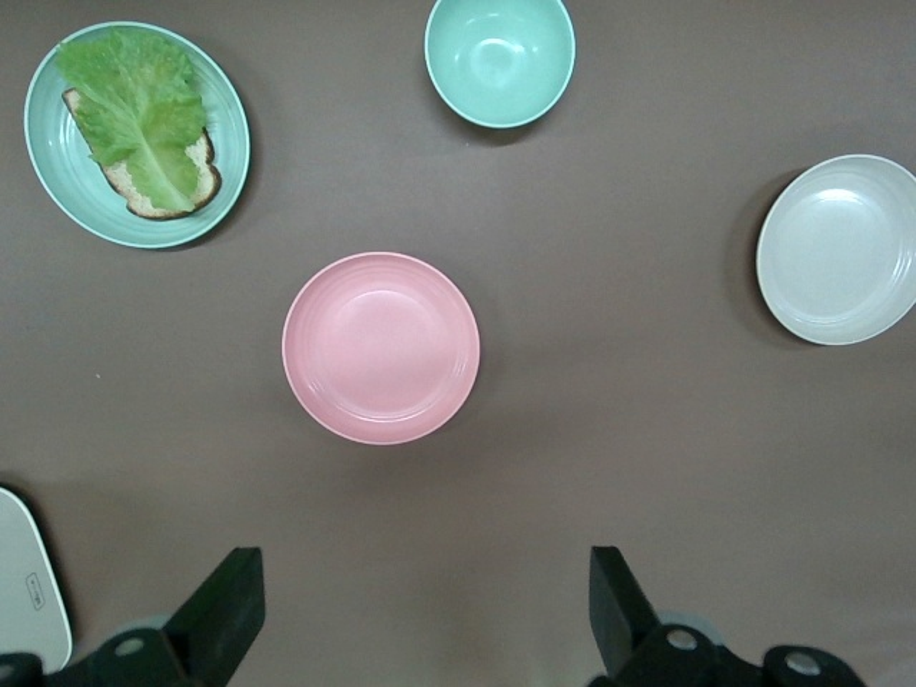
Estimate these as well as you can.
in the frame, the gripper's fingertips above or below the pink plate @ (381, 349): Below.
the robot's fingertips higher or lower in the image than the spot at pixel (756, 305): Lower.
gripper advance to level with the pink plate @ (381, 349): 421mm.
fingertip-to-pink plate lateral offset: Left 75mm.
